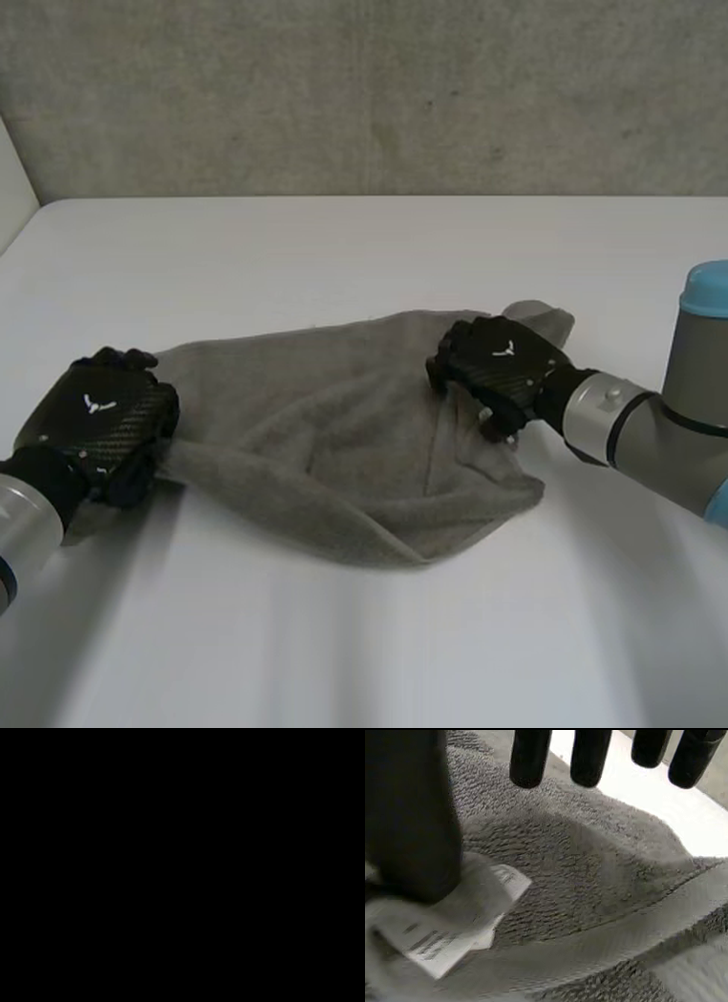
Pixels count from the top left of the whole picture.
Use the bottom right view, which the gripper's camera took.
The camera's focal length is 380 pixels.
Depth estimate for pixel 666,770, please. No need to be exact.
I'd estimate 62 centimetres.

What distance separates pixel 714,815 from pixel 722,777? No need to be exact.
Somewhere around 11 centimetres.

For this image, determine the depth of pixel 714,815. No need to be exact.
Approximately 53 centimetres.

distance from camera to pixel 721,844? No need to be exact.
Maybe 45 centimetres.

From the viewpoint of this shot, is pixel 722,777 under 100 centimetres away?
yep

